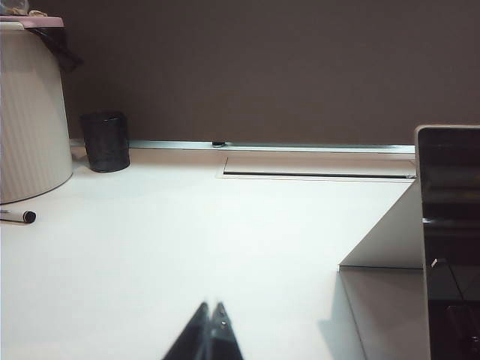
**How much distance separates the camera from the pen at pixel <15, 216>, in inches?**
18.5 inches

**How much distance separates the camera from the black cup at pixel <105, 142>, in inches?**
24.5 inches

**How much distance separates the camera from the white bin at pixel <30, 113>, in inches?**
19.7 inches

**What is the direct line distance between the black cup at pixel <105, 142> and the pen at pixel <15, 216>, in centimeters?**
20.3 centimeters

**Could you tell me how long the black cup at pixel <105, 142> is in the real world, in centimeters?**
11.1 centimeters

